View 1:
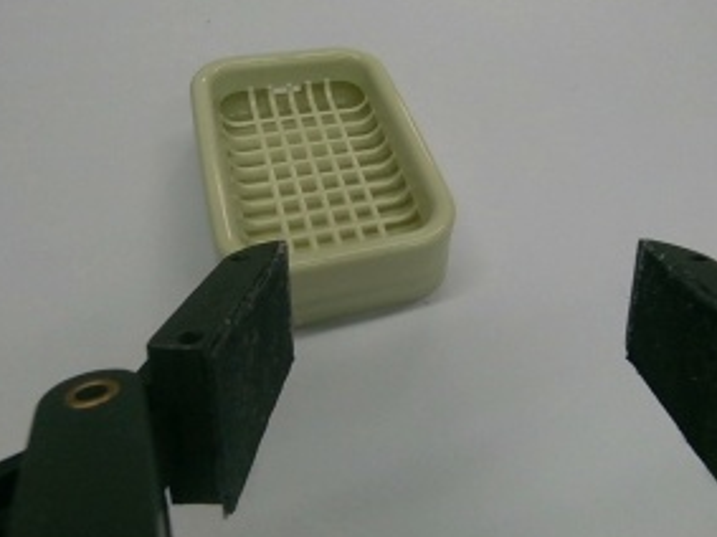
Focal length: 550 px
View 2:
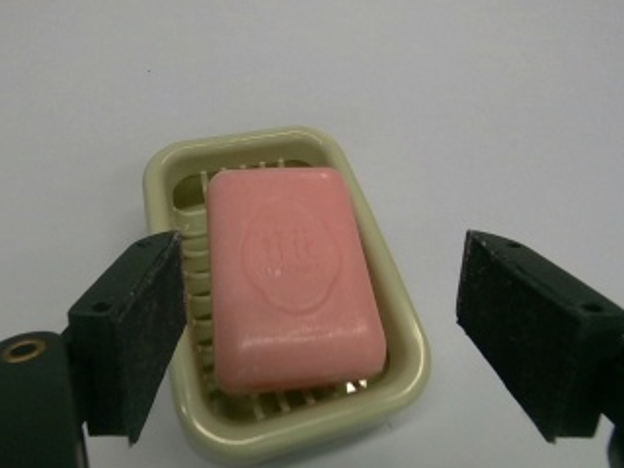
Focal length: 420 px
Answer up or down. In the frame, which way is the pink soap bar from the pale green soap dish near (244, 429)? up
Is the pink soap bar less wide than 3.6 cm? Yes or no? no
